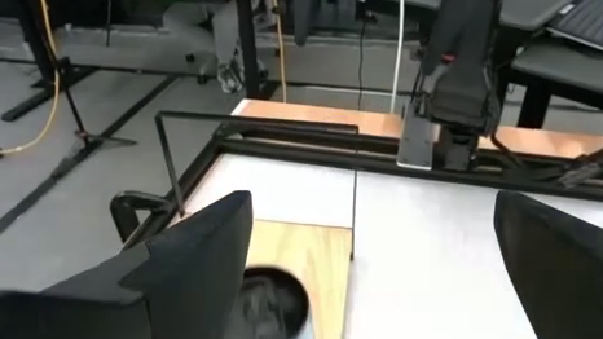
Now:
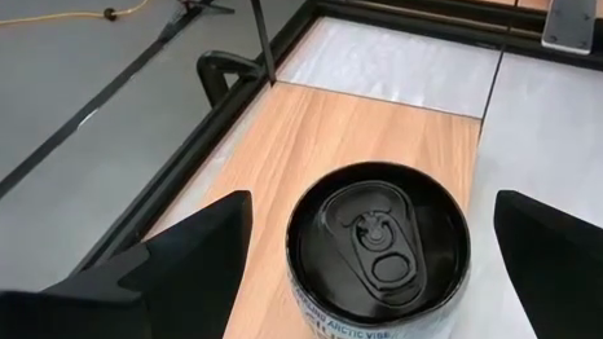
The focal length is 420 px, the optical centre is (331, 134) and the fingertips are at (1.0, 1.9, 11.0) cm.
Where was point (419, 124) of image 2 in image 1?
[305, 237]
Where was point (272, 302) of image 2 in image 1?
out of view
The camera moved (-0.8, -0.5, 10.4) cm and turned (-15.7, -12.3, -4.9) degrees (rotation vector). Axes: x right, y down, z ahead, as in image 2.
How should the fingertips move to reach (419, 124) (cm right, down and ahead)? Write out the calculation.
In image 1: (305, 237)
Lens distortion: small
Corrected for the turn = (305, 237) rotated by (15.7, 12.3, 4.9) degrees = (392, 121)
Parallax in x = 392 - 419 = -27 px
Pixels from centre = 392 - 331 = 61 px
Depth = (focal length * move right - pixels from centre * move ahead) / parallax = (420 * (-0.8) - 61 * 10.4) / (-27) = (-336 - 634.4) / (-27) = -970.4 / (-27) = 35.9 cm
Right of the camera = (x - centre x) * depth / focal length = (419 - 331) * 35.9 / 420 = 7.5 cm
Down from the camera = (y - centre y) * depth / focal length = (124 - 134) * 35.9 / 420 = -0.9 cm
From the fingertips = (right, down, depth) - fingertips = (7.5, -0.9, 35.9) - (1.0, 1.9, 11.0) = (6.5, -2.8, 24.9) cm
Between the fingers? no
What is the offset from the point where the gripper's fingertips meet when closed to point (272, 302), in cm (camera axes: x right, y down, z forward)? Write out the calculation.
In image 1: out of view, so can't triangulate
Depth by eye: about 27.1 cm
Right of the camera = (x - centre x) * depth / focal length = (272 - 331) * 27.1 / 420 = -3.8 cm
Down from the camera = (y - centre y) * depth / focal length = (302 - 134) * 27.1 / 420 = 10.8 cm
From the fingertips = (right, down, depth) - fingertips = (-3.8, 10.8, 27.1) - (1.0, 1.9, 11.0) = (-4.8, 8.9, 16.1) cm
Between the fingers? no
